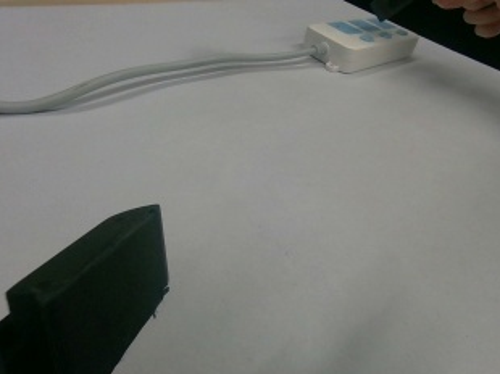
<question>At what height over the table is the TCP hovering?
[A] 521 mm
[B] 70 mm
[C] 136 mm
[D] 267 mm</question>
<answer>[B] 70 mm</answer>
